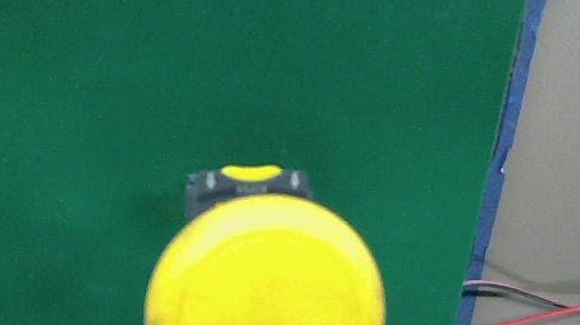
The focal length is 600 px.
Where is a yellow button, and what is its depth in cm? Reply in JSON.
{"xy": [266, 302], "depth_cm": 12.1}
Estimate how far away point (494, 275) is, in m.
0.254
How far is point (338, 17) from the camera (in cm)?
16.0
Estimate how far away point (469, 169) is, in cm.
17.0
